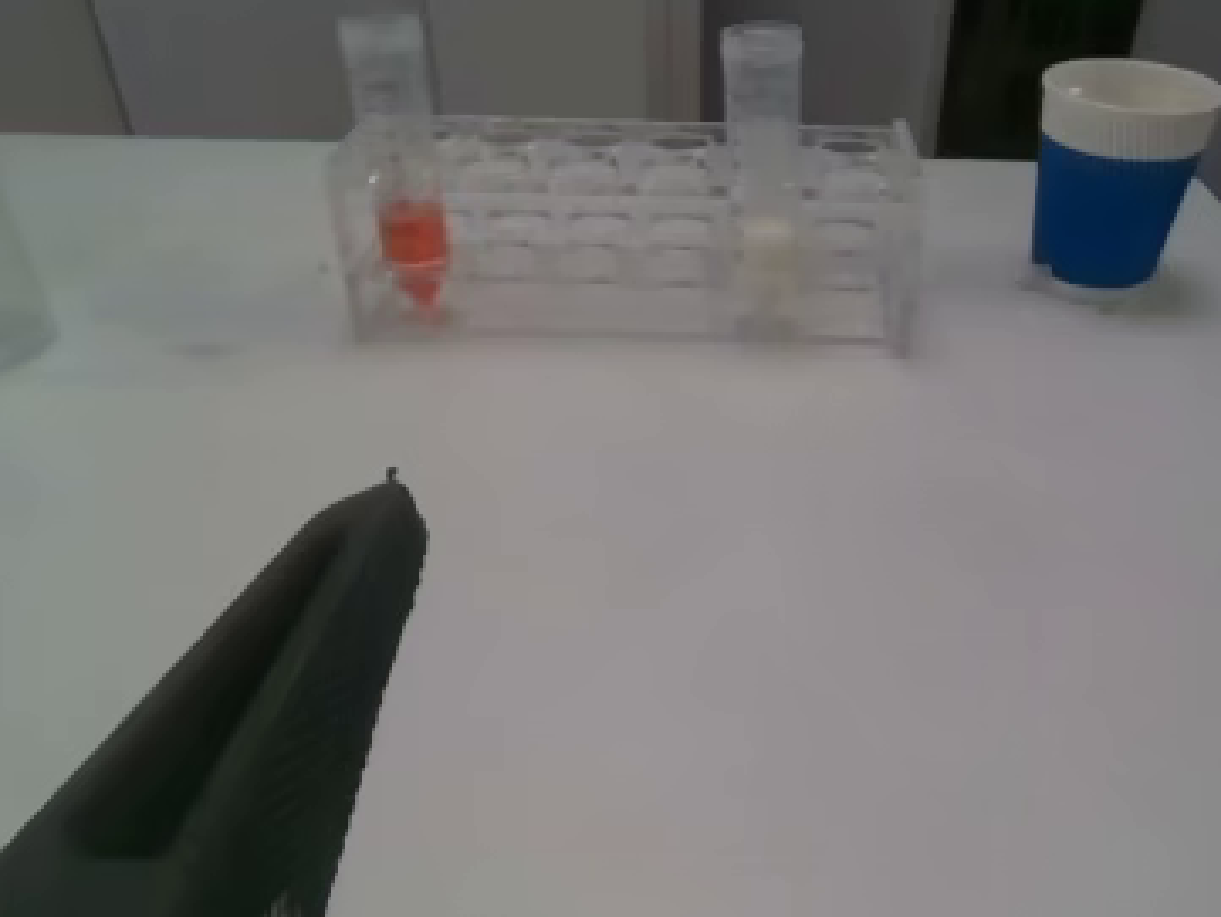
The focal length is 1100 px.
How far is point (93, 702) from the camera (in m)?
0.306
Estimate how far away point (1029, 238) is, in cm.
52.1
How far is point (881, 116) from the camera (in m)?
1.199
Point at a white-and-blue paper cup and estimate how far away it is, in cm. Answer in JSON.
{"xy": [1131, 109], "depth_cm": 44.6}
